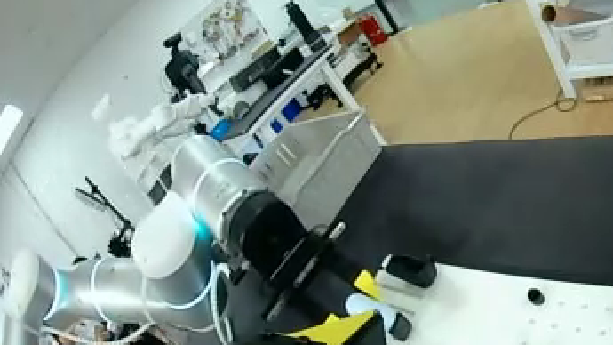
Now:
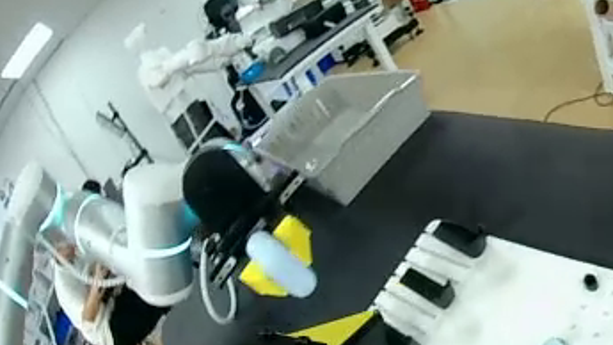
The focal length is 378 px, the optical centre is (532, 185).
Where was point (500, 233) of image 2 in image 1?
[448, 260]
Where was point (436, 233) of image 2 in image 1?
[389, 268]
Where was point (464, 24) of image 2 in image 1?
[421, 51]
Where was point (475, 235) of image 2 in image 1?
[422, 265]
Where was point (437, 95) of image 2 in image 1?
[402, 127]
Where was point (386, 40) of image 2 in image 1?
[346, 79]
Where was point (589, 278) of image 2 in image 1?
[533, 292]
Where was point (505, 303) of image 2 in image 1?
[458, 327]
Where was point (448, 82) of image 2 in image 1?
[413, 112]
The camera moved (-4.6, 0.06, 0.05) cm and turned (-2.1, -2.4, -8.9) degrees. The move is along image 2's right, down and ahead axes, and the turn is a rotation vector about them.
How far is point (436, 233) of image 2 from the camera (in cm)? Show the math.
In image 1: (389, 268)
Lens distortion: too large to triangulate
Depth ≈ 36.3 cm
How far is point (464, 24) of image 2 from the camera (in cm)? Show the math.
In image 1: (421, 51)
Lens distortion: too large to triangulate
Depth ≈ 325.5 cm
